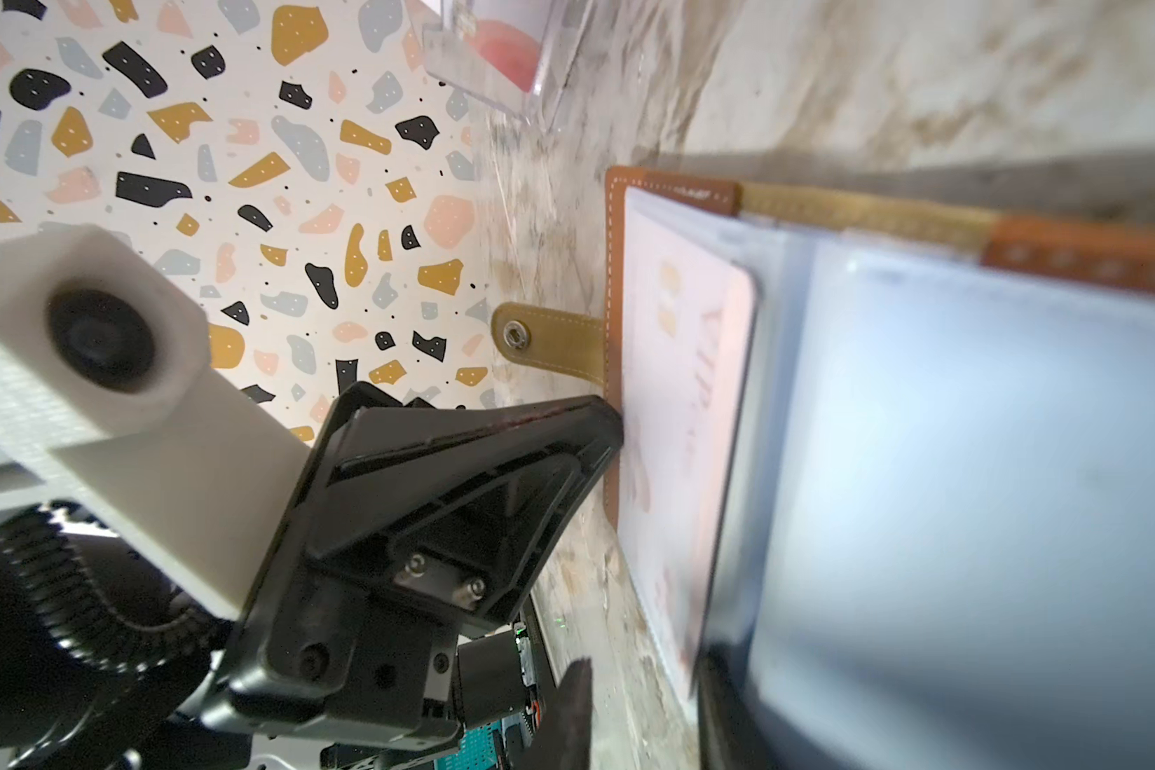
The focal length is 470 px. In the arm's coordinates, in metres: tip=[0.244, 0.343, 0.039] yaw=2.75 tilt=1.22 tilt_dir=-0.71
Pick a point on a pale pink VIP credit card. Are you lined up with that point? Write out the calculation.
Pale pink VIP credit card: at (661, 474)
Going straight down, the gripper lands at: (732, 654)
Gap right in the image ≈ -0.012 m
Gap up in the image ≈ 0.036 m
Image right, in the arm's axes = (cos(yaw), sin(yaw)) = (cos(2.75), sin(2.75)) = (-0.924, 0.382)
Image up, in the arm's axes = (-sin(yaw), cos(yaw)) = (-0.382, -0.924)
Move = gap right * image right + gap up * image up = -0.012 * (-0.924, 0.382) + 0.036 * (-0.382, -0.924) = (-0.003, -0.038) m
New position = tip + move = (0.244, 0.343) + (-0.003, -0.038) = (0.241, 0.305) m
Length of the move = sqrt((-0.003)^2 + (-0.038)^2) = 0.038 m
Lined up (within 0.02 m)? 0.038 >= 0.02, so no
